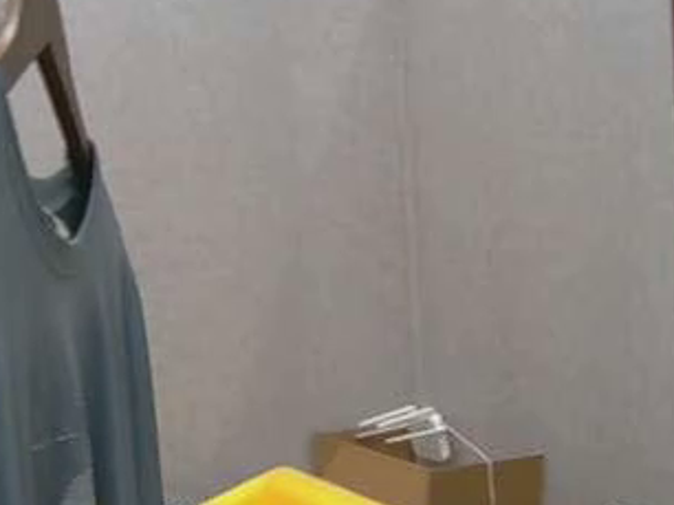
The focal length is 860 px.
Q: I'd like the distance from the camera to the spot at pixel <668, 243>.
A: 138 cm.
Q: Quick check: how far is the spot at pixel <179, 495> from the spot at pixel <223, 184>?
A: 78 cm.
Q: Tell me the distance from the viewpoint to the spot at pixel <186, 395>.
A: 214 cm.
Q: The spot at pixel <276, 296> is how far from the spot at pixel <322, 43>?
A: 69 cm.
Q: Depth estimate for the spot at pixel <276, 296>, please.
A: 225 cm.
Q: Measure the straight-line distance from the spot at pixel <668, 243> to the spot at pixel <186, 395>.
A: 125 cm.
Q: distance camera the spot at pixel <172, 20>
A: 219 cm.
